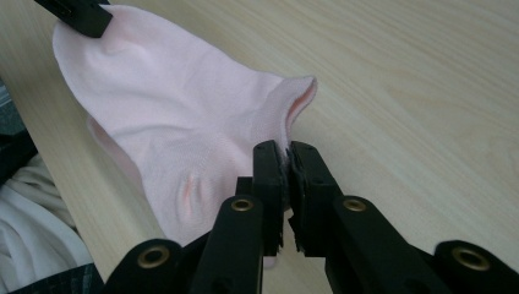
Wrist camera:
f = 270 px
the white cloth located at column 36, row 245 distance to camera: 21 cm.
